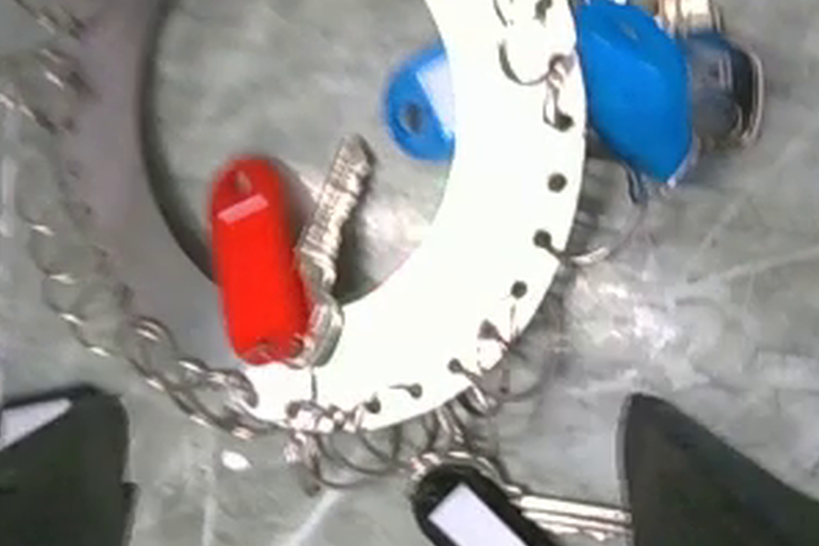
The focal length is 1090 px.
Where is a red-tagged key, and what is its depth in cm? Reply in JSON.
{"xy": [263, 290], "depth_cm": 24.2}
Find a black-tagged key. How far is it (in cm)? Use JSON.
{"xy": [464, 511], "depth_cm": 24.2}
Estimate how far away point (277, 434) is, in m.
0.267
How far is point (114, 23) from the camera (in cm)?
26.3
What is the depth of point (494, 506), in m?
0.239
